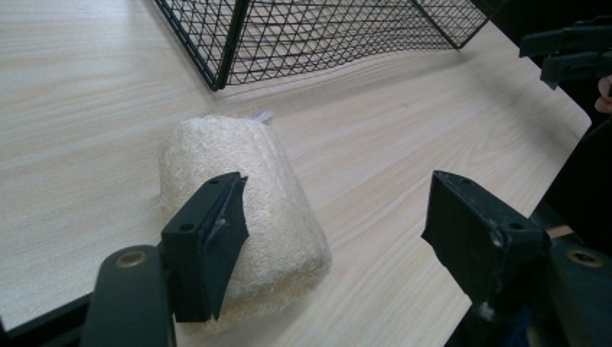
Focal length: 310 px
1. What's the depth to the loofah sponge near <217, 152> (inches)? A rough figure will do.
5
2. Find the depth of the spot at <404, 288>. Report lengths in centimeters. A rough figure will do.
19
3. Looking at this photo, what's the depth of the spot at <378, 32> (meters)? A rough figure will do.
0.36
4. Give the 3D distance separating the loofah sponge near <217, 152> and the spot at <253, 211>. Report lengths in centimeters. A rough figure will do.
3
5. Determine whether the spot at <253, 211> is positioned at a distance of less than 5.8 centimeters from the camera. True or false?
false
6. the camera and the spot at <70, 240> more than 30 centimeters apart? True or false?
false
